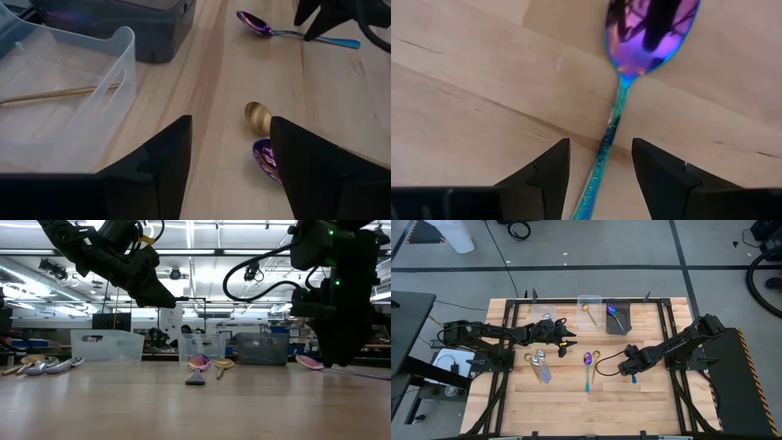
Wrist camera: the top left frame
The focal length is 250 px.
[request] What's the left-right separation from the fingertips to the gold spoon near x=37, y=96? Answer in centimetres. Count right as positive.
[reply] -20.3
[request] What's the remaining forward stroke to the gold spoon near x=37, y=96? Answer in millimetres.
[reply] 149
